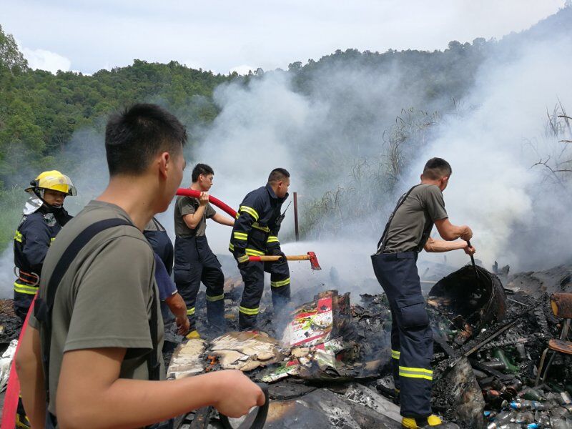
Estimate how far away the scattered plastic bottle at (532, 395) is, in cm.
360.2
